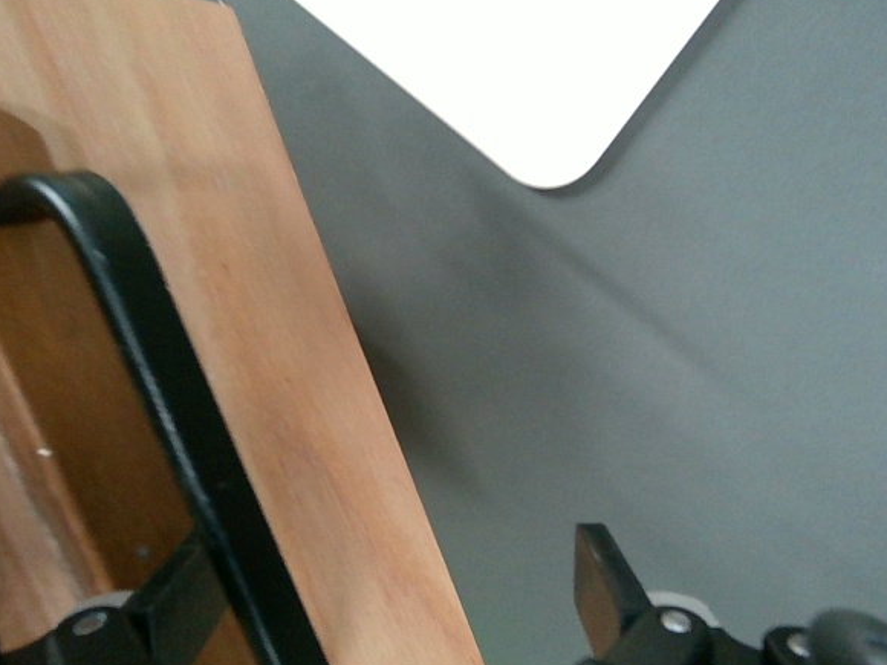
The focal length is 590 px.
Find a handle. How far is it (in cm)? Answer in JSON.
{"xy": [150, 363], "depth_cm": 11.8}
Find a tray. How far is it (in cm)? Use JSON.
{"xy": [516, 42], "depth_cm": 32.0}
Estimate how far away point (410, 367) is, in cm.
42.5
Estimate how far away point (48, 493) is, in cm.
13.5
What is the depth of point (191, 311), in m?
0.167
